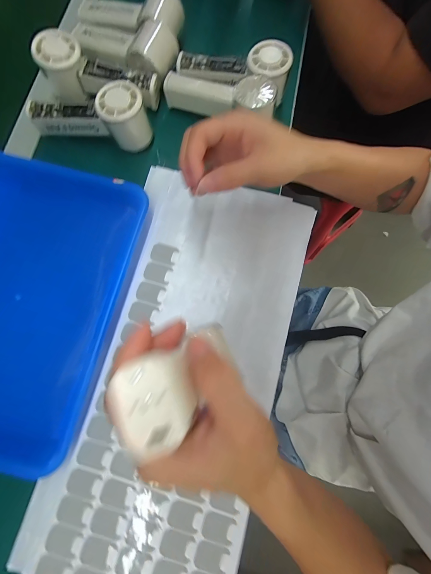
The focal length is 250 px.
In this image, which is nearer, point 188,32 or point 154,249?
point 154,249

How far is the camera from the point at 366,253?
895 mm

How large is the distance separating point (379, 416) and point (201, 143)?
368 mm

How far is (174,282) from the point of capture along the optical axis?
1.016 feet

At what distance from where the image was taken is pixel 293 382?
44.3 cm

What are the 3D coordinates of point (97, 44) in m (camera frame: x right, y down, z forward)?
(-0.166, -0.344, 0.346)

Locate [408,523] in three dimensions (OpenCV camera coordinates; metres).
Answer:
(0.185, 0.226, 0.240)

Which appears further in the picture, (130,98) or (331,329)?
(331,329)

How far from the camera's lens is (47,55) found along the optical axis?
0.993 ft

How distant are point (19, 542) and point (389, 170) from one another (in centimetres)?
56.8

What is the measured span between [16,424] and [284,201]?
1.343 feet

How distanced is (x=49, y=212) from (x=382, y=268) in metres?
0.994

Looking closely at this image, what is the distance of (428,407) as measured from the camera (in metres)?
0.267

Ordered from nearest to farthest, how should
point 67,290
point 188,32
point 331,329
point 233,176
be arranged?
point 233,176
point 67,290
point 331,329
point 188,32

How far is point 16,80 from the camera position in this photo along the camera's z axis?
21.64 inches

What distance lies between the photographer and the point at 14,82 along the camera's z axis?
0.550 m

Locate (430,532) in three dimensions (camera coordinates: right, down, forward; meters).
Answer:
(0.195, 0.222, 0.227)

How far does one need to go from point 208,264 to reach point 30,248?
236 millimetres

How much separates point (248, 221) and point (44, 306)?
0.292 metres

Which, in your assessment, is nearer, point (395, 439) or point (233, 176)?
point (233, 176)

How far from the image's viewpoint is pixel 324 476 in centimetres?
42.1

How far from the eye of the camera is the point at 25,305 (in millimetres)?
318

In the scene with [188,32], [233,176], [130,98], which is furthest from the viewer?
[188,32]
